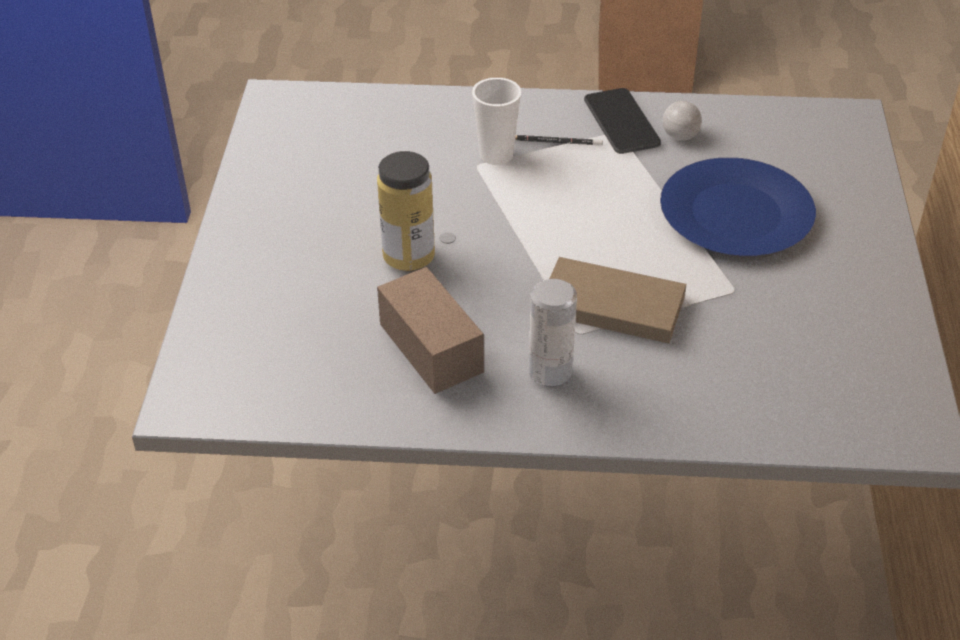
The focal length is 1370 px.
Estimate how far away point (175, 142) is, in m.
2.936
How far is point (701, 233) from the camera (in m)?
1.829
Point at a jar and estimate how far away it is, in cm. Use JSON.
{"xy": [406, 210], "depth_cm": 171.9}
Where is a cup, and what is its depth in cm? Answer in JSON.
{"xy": [496, 118], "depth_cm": 188.8}
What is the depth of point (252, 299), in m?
1.760
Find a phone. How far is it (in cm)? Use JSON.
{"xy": [622, 120], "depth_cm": 201.6}
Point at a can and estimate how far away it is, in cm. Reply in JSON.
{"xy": [552, 332], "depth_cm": 157.8}
